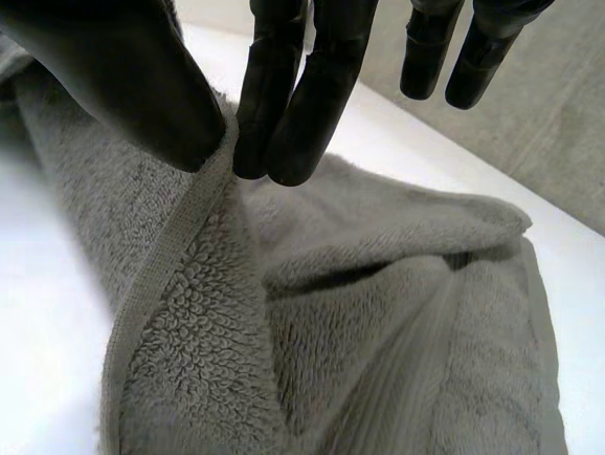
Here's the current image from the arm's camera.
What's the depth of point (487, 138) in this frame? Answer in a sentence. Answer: From the viewpoint of this photo, point (487, 138) is 660 millimetres away.
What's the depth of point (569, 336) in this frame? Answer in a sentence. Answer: From the viewpoint of this photo, point (569, 336) is 320 millimetres away.
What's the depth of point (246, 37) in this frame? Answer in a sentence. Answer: From the viewpoint of this photo, point (246, 37) is 823 millimetres away.
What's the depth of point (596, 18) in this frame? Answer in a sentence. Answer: From the viewpoint of this photo, point (596, 18) is 536 millimetres away.
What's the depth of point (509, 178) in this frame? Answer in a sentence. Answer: From the viewpoint of this photo, point (509, 178) is 629 millimetres away.
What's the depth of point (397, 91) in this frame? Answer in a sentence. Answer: From the viewpoint of this photo, point (397, 91) is 775 millimetres away.
